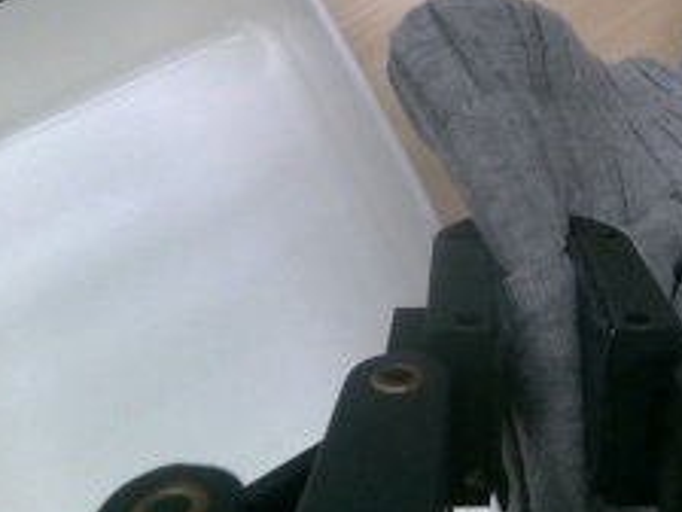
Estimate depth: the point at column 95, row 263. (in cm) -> 29 centimetres
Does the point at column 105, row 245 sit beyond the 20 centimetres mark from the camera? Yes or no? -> yes
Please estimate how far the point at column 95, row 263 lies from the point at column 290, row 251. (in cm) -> 8 centimetres
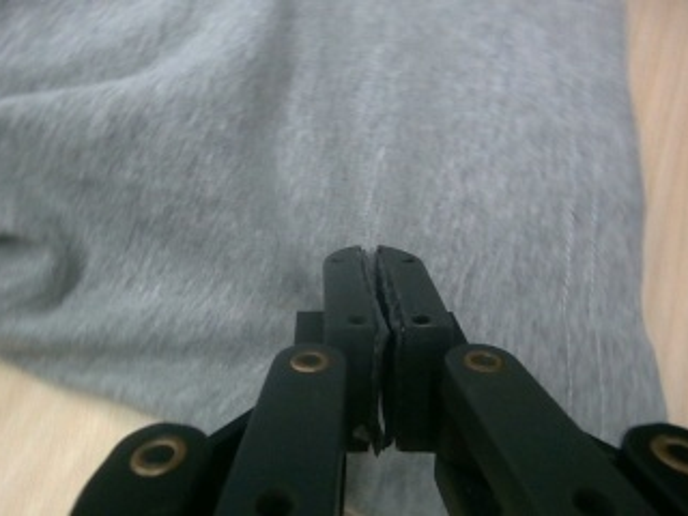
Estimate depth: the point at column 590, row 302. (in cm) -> 12 centimetres
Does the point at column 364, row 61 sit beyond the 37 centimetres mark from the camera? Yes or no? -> no
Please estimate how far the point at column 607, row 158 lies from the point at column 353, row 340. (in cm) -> 12 centimetres
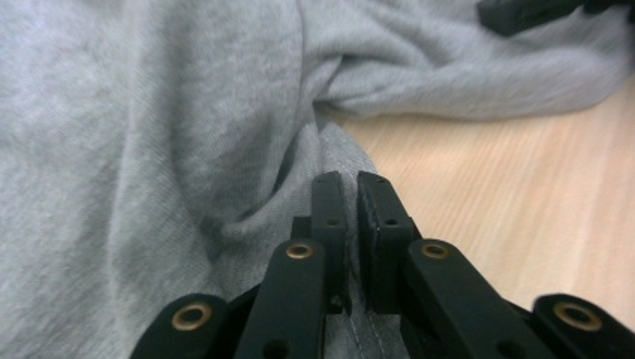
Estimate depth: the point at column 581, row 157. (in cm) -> 15 centimetres
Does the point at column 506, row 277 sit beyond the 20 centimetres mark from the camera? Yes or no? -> no
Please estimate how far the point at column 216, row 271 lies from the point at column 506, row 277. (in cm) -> 11 centimetres
